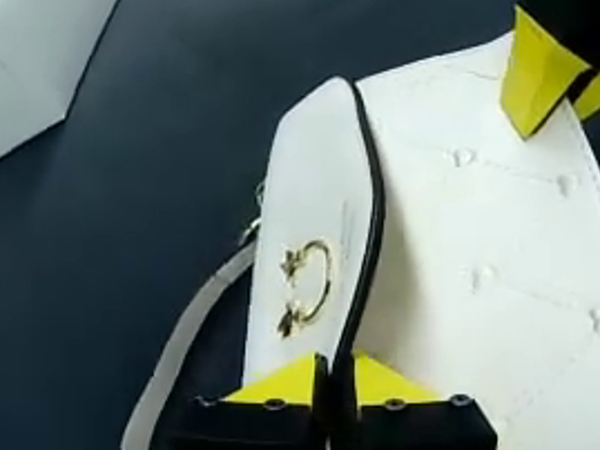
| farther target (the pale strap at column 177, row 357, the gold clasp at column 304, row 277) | pale strap |
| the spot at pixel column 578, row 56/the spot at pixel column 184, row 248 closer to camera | spot at pixel column 578, row 56 |
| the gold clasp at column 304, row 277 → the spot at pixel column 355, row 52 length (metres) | 0.20 |
